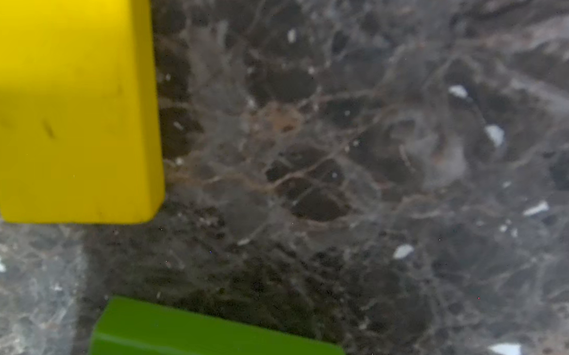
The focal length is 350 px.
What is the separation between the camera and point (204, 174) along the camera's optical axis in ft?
0.243

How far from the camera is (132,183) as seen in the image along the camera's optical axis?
5.9 cm

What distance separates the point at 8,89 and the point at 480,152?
0.300 feet

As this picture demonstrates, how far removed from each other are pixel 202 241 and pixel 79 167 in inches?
1.23

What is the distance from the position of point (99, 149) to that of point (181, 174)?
0.020 metres

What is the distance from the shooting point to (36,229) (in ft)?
0.242

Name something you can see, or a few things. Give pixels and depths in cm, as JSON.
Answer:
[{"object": "brown marble tabletop", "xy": [462, 123], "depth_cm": 7.9}, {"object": "long yellow block", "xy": [53, 54], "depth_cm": 5.2}]

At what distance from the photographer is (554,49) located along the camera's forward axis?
7.7cm

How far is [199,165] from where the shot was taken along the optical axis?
0.074 meters

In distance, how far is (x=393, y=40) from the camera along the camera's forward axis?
73 millimetres

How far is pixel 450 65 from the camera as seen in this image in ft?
0.247

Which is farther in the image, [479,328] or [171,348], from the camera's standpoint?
[479,328]

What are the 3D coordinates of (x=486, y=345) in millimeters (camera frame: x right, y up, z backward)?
(50, -40, -96)

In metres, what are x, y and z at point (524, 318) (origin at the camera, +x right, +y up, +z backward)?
(0.058, -0.033, -0.094)

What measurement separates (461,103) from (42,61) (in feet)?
0.258

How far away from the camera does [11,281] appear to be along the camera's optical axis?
7.7 cm

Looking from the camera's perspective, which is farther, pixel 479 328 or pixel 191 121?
pixel 479 328
